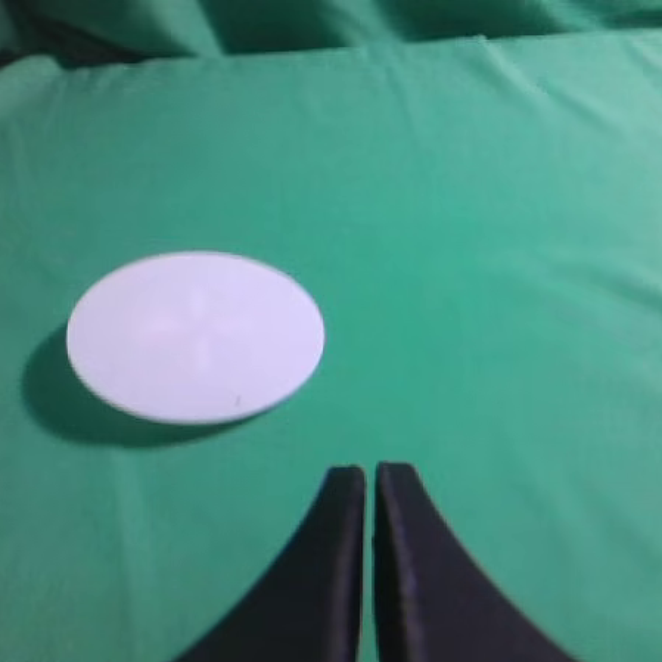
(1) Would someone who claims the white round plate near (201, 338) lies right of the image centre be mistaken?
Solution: yes
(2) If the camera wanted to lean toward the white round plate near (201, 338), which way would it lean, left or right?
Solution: left
